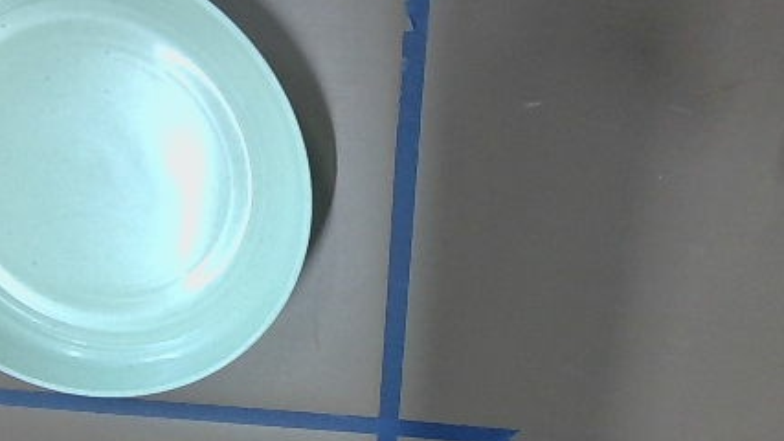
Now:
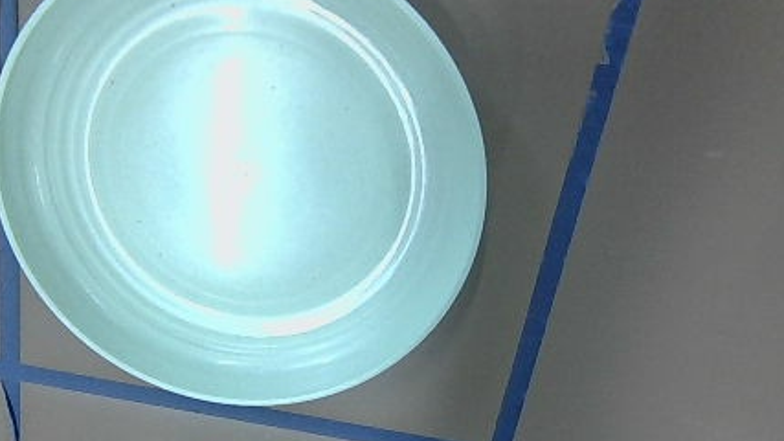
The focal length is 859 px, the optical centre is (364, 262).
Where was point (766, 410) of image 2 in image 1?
[638, 353]
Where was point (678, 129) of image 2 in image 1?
[493, 85]
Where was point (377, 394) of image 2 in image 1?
[262, 376]
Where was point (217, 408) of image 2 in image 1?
[112, 405]
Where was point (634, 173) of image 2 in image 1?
[460, 133]
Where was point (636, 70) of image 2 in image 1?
[441, 33]
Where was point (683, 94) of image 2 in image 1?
[491, 51]
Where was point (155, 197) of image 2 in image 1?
[19, 208]
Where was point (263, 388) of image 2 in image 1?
[144, 379]
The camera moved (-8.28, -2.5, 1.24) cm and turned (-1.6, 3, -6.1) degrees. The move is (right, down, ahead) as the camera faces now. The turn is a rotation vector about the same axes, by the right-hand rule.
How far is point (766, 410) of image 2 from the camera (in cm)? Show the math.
In image 1: (638, 353)
Lens distortion: small
Without the rotation = (638, 353) rotated by (1.6, -3, 6.1) degrees = (579, 353)
Parallax in x = 579 − 766 = -187 px
Pixels from centre = 579 − 364 = 215 px
Depth = (focal length × move right − pixels from centre × move ahead) / parallax = (859 × (-8.28) − 215 × 1.24) / (-187) = (-7112.52 − 266.6) / (-187) = -7379.12 / (-187) = 39.5 cm
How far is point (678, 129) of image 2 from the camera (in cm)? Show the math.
In image 1: (493, 85)
Lens distortion: small
Without the rotation = (493, 85) rotated by (1.6, -3, 6.1) degrees = (467, 74)
Parallax in x = 467 − 678 = -211 px
Pixels from centre = 467 − 364 = 103 px
Depth = (focal length × move right − pixels from centre × move ahead) / parallax = (859 × (-8.28) − 103 × 1.24) / (-211) = (-7112.52 − 127.72) / (-211) = -7240.24 / (-211) = 34.3 cm
